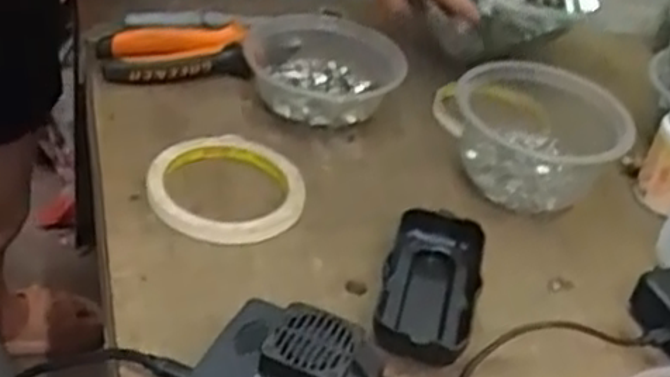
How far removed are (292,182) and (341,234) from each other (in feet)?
0.16

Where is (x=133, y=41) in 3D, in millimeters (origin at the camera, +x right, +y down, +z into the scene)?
(-150, -109, 679)

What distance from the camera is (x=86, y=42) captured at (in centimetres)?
70.3

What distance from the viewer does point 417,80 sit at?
702 millimetres

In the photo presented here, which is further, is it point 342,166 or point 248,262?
point 342,166

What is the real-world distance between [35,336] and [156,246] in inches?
33.99

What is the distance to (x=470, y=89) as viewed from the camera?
62.6 cm

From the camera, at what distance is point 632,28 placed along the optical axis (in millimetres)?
827

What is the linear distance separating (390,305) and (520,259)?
11.0cm

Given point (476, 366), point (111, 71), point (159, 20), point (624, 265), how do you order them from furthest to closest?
1. point (159, 20)
2. point (111, 71)
3. point (624, 265)
4. point (476, 366)

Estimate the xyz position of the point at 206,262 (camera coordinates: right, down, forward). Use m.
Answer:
(-0.074, 0.043, 0.527)

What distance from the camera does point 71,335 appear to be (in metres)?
1.32

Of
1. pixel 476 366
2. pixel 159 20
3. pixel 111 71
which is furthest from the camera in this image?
pixel 159 20

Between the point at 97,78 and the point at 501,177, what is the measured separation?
28.9cm

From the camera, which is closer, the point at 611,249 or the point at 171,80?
the point at 611,249

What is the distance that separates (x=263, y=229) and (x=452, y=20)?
0.795 ft

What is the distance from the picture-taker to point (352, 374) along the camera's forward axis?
42.9 cm

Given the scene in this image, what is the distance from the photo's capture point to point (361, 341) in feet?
1.44

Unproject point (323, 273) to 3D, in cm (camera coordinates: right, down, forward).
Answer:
(-0.7, 5.0, 53.8)

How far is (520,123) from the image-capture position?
65.4 cm

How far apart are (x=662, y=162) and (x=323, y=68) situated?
245 mm

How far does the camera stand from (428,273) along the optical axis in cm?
54.8

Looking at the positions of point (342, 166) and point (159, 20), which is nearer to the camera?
point (342, 166)
